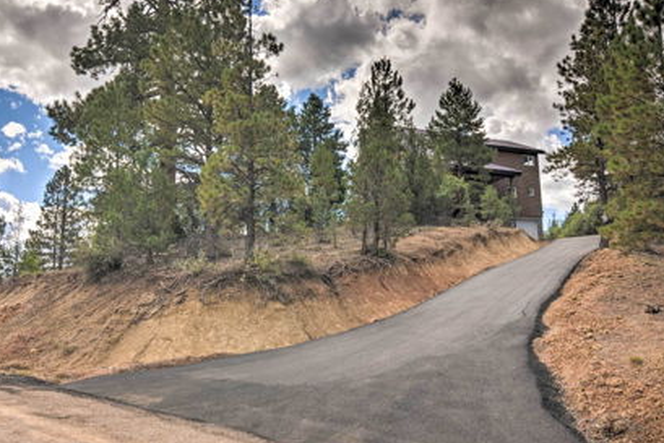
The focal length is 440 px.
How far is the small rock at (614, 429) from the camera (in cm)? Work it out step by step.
Edge pixels: (601, 428), (627, 428)
True span ~ 32.8 cm
Span in the image = 627 - 601 = 26 px
Distance = focal length * true span / span in the image = 440 * 32.8 / 26 = 555.1 cm
